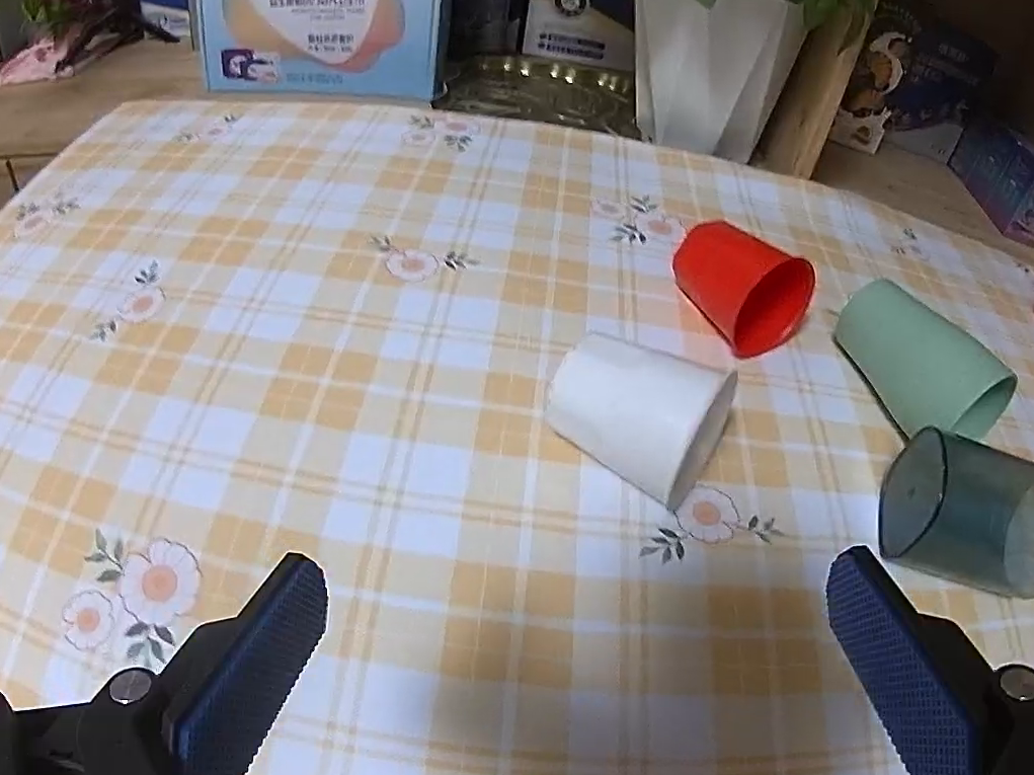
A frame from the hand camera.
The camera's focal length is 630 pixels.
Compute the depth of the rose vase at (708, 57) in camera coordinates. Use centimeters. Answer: 46.6 centimeters.
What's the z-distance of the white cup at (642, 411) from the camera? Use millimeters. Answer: 241 millimeters.
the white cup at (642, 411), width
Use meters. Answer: 0.055 meters.
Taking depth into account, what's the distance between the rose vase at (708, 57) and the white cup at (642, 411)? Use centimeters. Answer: 37.0 centimeters.
